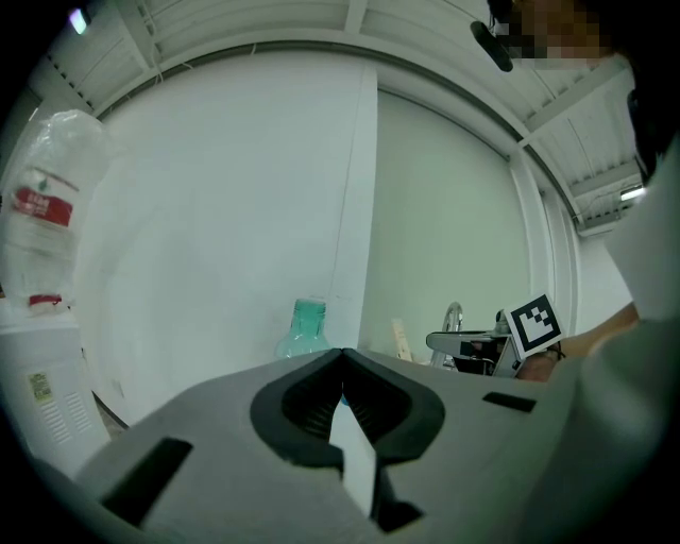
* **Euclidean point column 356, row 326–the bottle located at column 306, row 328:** 18.8 cm
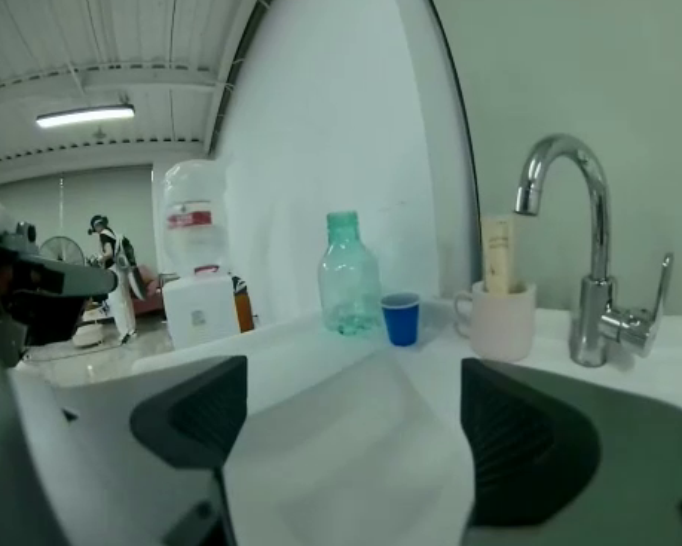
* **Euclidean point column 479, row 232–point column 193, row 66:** 300.8 cm
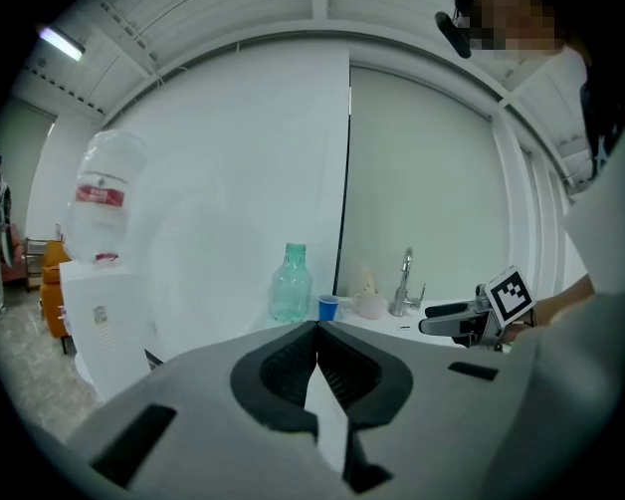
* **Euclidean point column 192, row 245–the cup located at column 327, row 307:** 67.8 cm
